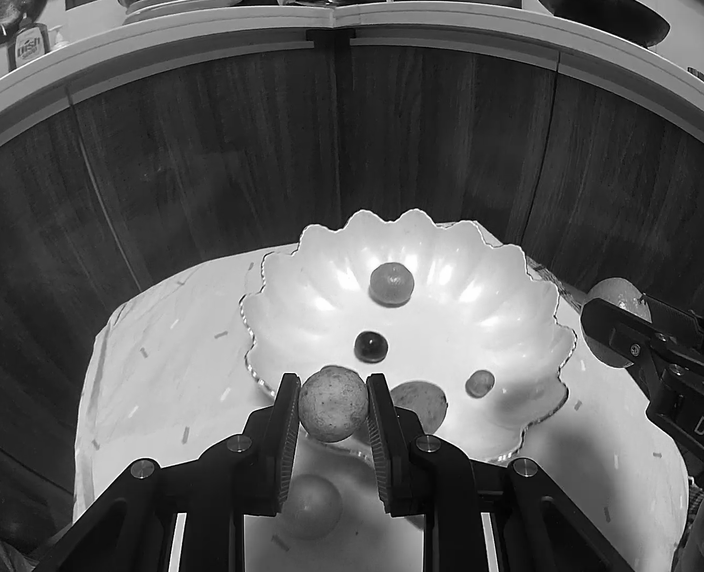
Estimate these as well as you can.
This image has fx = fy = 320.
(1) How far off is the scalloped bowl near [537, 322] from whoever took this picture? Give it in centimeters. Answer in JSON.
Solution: {"answer_cm": 26.6}
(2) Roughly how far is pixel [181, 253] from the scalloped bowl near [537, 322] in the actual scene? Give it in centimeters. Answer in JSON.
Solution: {"answer_cm": 46.9}
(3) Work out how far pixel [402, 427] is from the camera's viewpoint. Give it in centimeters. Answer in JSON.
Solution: {"answer_cm": 8.3}
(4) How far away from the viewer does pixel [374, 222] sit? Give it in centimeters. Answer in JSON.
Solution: {"answer_cm": 35.7}
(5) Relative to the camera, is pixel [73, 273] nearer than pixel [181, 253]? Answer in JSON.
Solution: {"answer": true}
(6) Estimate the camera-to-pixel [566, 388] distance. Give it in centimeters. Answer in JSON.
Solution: {"answer_cm": 18.4}
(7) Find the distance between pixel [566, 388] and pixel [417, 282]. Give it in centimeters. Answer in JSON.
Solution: {"answer_cm": 20.1}
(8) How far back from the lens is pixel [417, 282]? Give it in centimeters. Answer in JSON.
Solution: {"answer_cm": 35.3}
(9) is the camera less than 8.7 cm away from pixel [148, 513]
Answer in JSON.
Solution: {"answer": true}
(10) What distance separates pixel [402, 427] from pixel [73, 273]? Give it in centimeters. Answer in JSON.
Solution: {"answer_cm": 43.4}
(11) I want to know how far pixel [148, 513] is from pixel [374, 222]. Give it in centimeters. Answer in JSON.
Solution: {"answer_cm": 34.1}
